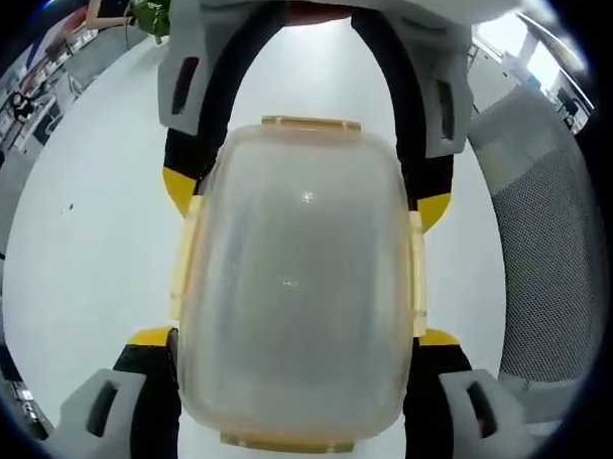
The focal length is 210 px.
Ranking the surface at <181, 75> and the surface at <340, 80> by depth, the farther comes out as the surface at <340, 80>.
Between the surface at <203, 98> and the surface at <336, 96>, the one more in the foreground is the surface at <203, 98>.
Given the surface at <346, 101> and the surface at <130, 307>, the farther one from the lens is the surface at <346, 101>.
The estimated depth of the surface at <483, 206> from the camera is 191 mm.
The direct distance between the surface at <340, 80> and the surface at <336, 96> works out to 51 mm.
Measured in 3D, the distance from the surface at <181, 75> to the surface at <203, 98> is 16 mm.
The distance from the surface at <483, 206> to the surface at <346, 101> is 217 mm.
